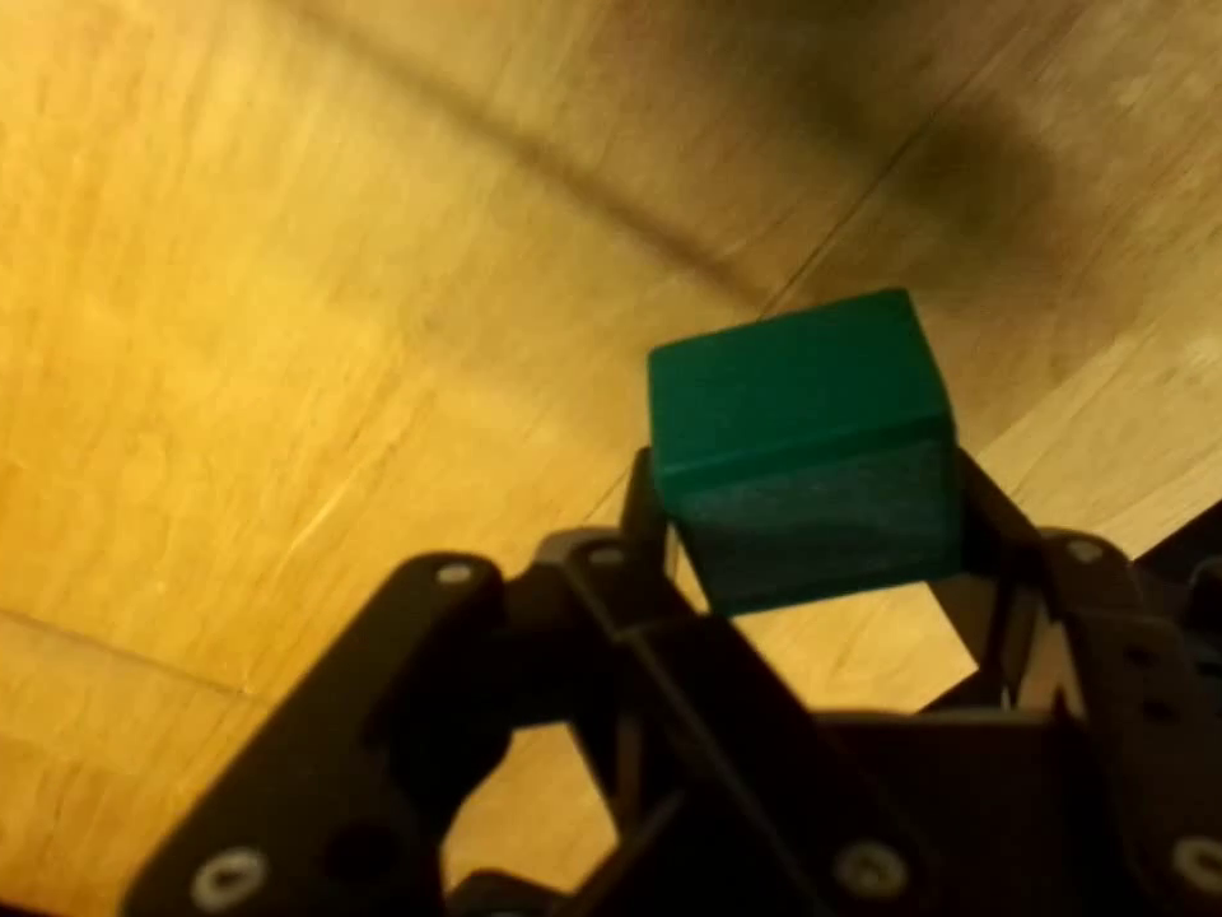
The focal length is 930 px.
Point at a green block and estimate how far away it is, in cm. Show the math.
Pixel: (801, 394)
Edge pixels: (655, 482), (955, 427)
Span in the image = √((955 − 655)² + (482 − 427)²) = 305 px
Actual span ≈ 4.4 cm
Depth = focal length × actual span / span in the image = 930 × 4.4 / 305 = 13.4 cm
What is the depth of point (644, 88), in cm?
21.0
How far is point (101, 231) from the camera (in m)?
0.233
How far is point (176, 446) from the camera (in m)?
0.273
